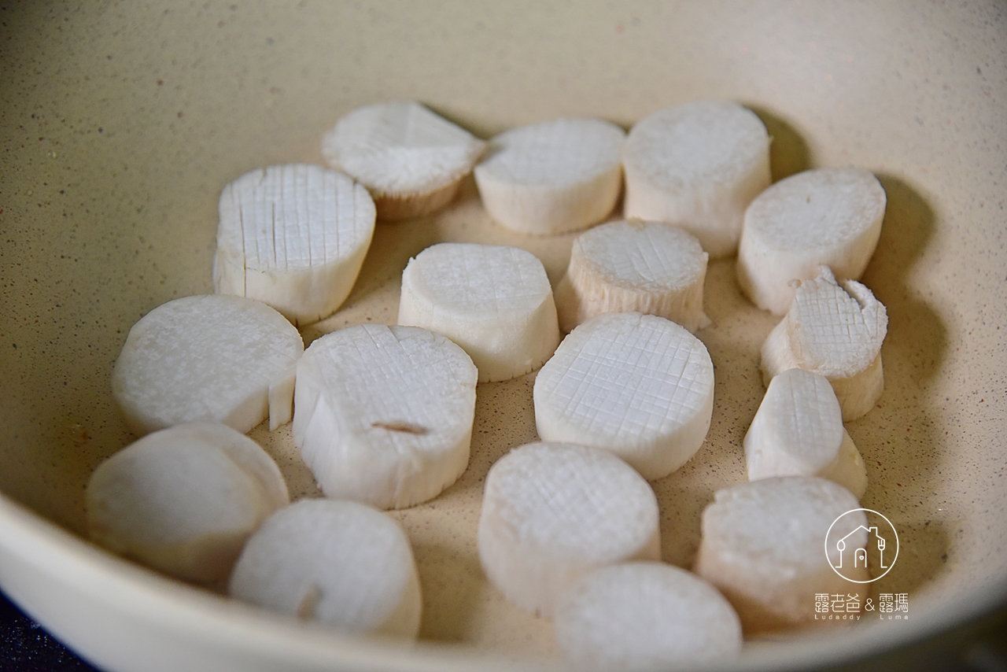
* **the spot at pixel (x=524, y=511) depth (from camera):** 27cm
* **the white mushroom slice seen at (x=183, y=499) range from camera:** 27cm
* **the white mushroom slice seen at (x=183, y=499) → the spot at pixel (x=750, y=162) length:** 17cm
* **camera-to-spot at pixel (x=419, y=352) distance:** 31cm
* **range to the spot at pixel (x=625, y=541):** 27cm
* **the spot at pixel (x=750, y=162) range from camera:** 35cm
